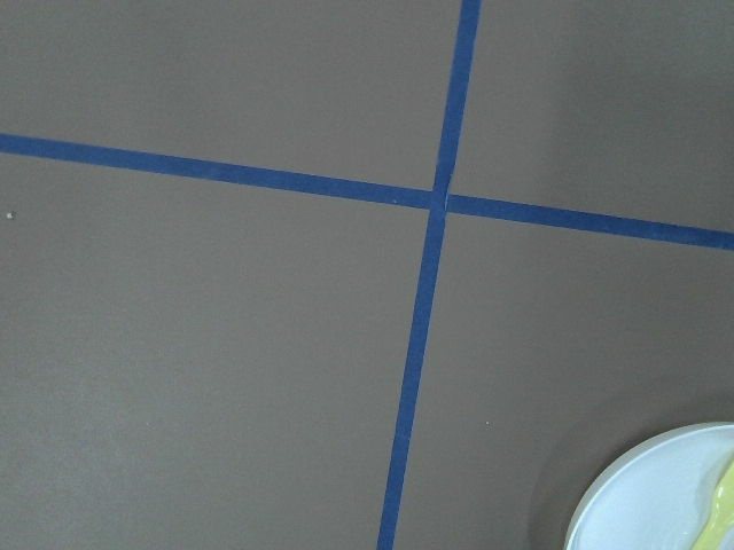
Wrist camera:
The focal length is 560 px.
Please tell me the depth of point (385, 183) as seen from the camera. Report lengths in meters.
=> The depth is 0.313 meters.
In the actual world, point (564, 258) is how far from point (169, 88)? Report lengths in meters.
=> Estimated: 0.238 meters.
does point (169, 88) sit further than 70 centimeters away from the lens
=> no
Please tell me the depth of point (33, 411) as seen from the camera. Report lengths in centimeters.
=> Somewhere near 33.3 centimeters.
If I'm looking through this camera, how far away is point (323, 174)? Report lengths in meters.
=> It's 0.311 meters away.
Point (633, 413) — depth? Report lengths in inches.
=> 13.5 inches from the camera.
